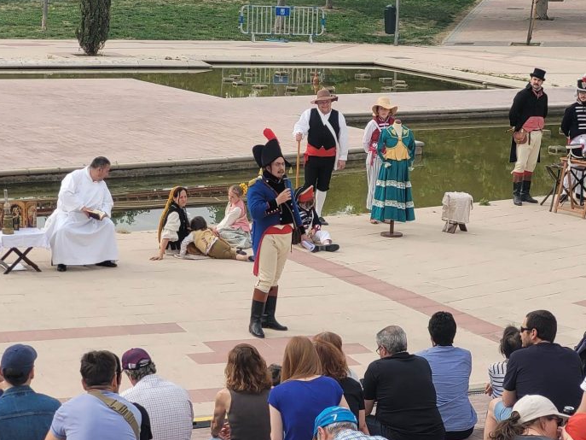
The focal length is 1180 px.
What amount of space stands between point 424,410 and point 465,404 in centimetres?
68

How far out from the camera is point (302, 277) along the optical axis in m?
13.6

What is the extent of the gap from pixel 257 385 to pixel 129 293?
19.0ft

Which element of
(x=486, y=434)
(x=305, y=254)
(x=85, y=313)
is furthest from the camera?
(x=305, y=254)

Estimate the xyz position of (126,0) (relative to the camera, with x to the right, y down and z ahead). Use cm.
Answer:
(-718, -947, 5094)

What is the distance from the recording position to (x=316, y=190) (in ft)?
52.2

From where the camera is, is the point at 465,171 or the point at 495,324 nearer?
the point at 495,324

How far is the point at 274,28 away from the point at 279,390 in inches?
1636

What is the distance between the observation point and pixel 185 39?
1791 inches

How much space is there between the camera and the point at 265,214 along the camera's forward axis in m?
10.9

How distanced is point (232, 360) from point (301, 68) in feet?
100

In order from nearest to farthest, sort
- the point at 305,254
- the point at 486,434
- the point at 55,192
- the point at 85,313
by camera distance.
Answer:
the point at 486,434 < the point at 85,313 < the point at 305,254 < the point at 55,192

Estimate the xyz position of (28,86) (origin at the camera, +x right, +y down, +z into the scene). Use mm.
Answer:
(-6321, -3182, 28259)

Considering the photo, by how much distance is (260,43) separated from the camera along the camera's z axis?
1767 inches

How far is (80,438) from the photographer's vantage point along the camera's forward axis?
5.92 meters

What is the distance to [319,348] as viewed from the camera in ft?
23.8

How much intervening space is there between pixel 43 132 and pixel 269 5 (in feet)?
93.9

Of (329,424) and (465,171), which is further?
(465,171)

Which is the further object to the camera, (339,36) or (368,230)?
(339,36)

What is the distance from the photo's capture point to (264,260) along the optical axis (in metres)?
11.1

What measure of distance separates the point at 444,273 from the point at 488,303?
1247 mm

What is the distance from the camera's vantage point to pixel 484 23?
49.8m

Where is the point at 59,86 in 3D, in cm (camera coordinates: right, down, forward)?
(-567, -323, 2865)
